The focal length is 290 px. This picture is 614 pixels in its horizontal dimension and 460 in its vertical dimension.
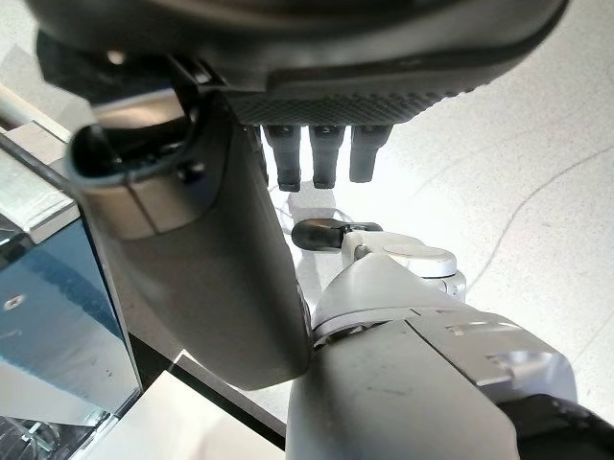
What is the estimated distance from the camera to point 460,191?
0.620 metres

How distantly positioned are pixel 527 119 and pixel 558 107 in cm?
6.0

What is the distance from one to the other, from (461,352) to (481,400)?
0.79 inches

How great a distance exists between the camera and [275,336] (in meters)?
0.078

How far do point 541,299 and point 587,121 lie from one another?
1.223 feet

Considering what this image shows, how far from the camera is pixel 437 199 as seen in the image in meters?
0.629

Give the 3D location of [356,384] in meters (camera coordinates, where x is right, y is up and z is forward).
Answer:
(0.015, -0.044, 0.089)

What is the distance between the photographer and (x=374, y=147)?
144 millimetres

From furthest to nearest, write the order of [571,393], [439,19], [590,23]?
[590,23]
[571,393]
[439,19]

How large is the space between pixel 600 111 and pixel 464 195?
29.0 cm

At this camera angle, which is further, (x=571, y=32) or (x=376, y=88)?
(x=571, y=32)

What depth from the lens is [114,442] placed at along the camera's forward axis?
0.517 meters

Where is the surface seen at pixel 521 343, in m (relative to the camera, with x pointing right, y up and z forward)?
(0.064, -0.031, 0.086)

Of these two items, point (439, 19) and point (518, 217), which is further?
point (518, 217)

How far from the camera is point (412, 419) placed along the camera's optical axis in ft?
0.232

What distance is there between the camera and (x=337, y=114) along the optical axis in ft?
0.269

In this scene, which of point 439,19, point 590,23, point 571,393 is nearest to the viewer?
point 439,19

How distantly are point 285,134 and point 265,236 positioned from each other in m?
0.086

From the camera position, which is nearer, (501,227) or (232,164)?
(232,164)

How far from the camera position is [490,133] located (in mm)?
591

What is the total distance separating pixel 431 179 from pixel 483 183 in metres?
0.105

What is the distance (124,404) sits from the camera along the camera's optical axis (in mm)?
523

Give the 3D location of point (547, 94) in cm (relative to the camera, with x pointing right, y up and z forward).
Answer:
(47.0, 28.4, 56.8)
